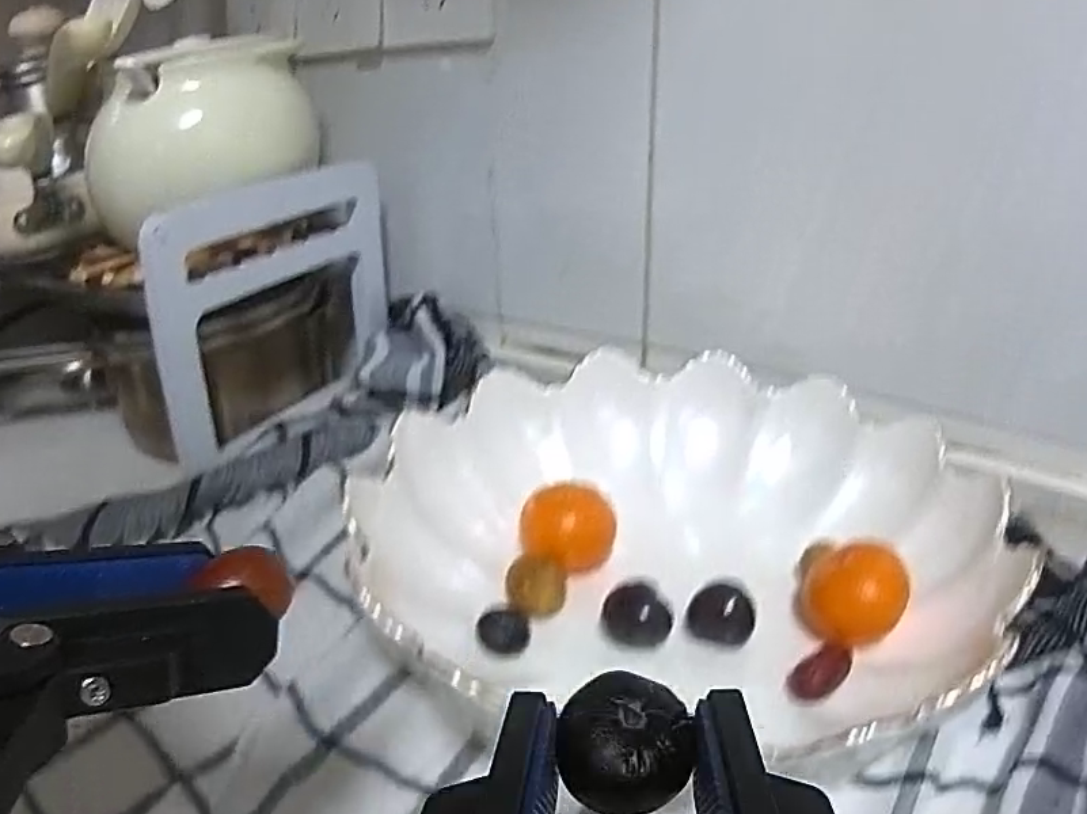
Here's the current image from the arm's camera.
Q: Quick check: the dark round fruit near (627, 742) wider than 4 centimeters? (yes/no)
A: No.
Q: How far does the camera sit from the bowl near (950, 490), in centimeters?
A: That's 37.5 centimeters.
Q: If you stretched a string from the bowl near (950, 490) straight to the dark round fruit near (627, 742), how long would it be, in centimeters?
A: Estimated: 30.4 centimeters.
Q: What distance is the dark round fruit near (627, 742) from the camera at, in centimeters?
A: I'd say 11.6 centimeters.
